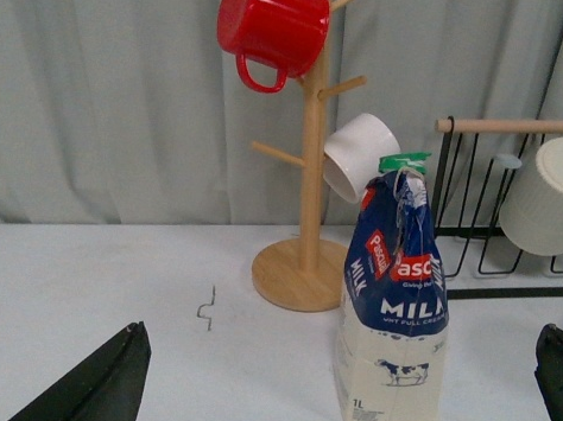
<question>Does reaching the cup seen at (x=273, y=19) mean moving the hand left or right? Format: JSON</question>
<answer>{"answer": "left"}</answer>
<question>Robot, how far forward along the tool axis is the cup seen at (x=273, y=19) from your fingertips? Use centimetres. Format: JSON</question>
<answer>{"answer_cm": 31.3}</answer>
